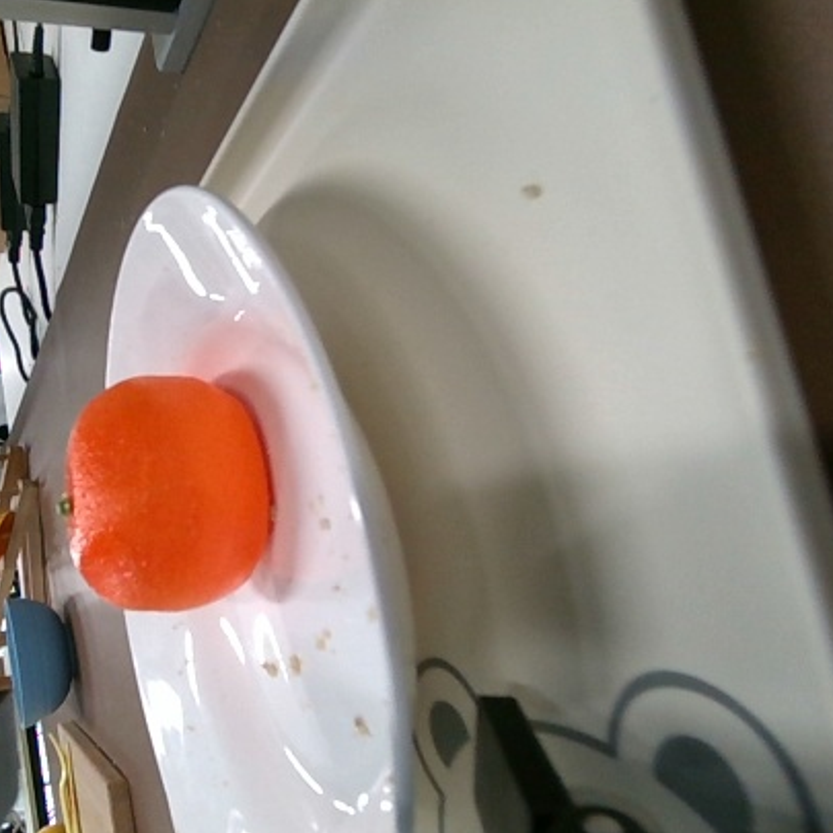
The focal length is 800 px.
Compared with 0.03 meters, is the orange near (167,478) narrower? Return JSON. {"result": false}
The direction from the orange near (167,478) to the white plate near (276,687) in the image: down or up? Return JSON. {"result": "down"}
Which way should someone move the orange near (167,478) so it appears centred left-to-right in the photo, with the camera unchanged? Return JSON. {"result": "right"}
